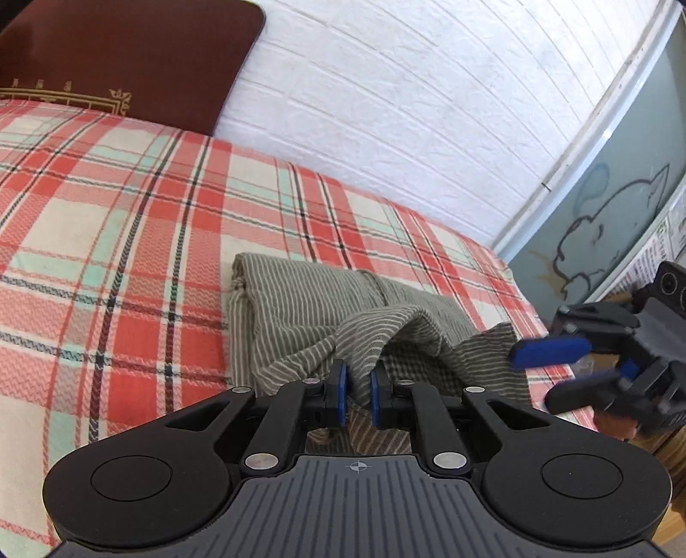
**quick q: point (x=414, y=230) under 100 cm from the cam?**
Yes.

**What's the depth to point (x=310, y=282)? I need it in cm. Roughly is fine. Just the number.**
25

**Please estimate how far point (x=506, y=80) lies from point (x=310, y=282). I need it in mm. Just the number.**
619

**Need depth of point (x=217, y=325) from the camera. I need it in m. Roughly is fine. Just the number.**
0.22

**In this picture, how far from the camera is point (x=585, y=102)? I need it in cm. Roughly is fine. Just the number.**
56

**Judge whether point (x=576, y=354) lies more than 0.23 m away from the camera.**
No.

